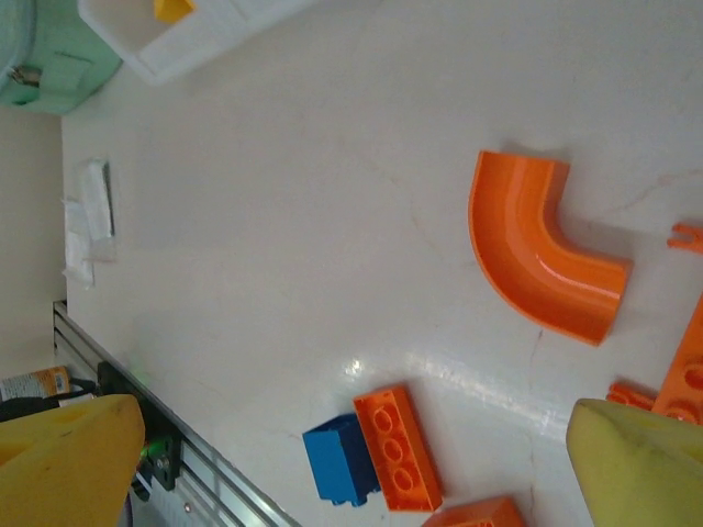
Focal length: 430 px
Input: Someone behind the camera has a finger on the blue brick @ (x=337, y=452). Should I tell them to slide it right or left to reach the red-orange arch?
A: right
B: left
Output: A
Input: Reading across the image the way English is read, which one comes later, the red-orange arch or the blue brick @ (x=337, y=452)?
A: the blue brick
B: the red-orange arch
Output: B
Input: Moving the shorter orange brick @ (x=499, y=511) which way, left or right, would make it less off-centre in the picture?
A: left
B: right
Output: A
